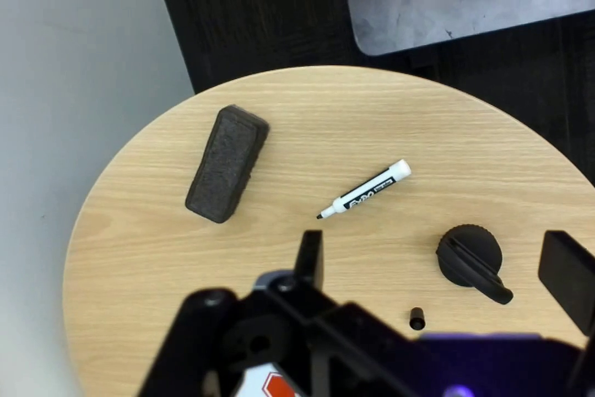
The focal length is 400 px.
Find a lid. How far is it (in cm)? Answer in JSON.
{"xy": [467, 258], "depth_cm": 41.1}
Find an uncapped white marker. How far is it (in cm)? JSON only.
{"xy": [364, 190], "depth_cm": 43.1}
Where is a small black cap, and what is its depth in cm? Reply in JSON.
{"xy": [417, 318], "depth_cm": 46.3}
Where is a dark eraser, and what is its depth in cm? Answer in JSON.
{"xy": [227, 165], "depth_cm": 43.0}
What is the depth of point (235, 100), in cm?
43.2
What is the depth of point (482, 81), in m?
1.081
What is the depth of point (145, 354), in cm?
56.1
